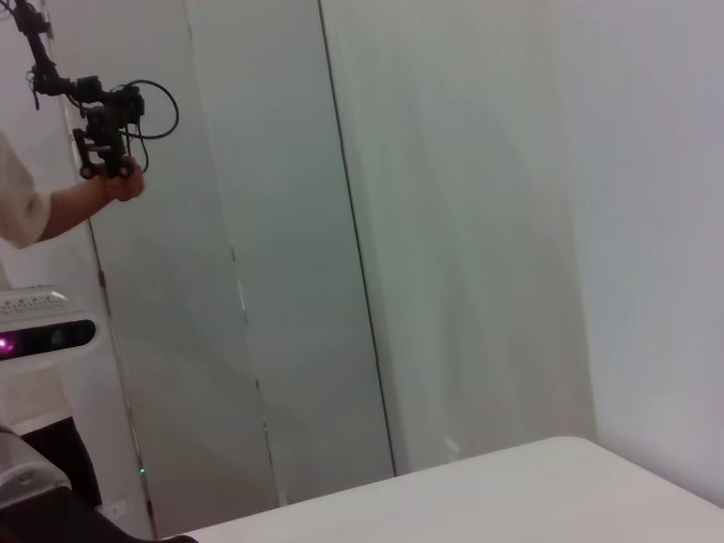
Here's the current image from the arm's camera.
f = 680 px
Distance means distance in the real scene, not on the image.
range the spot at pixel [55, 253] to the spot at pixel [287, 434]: 82 centimetres
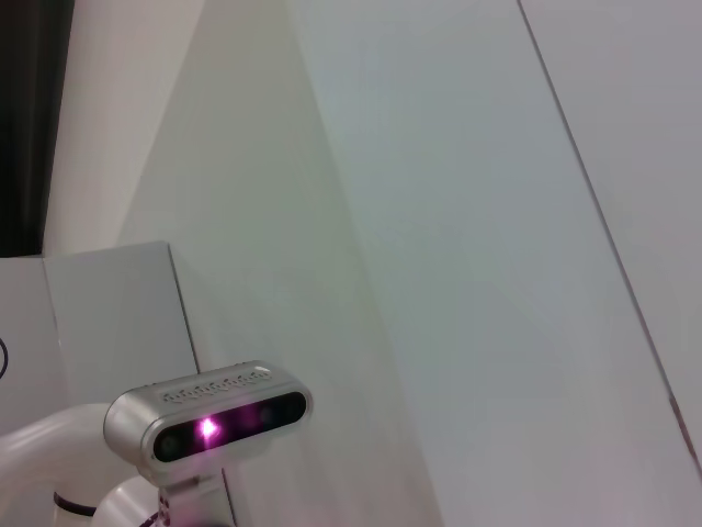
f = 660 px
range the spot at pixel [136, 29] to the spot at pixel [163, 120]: 32 centimetres
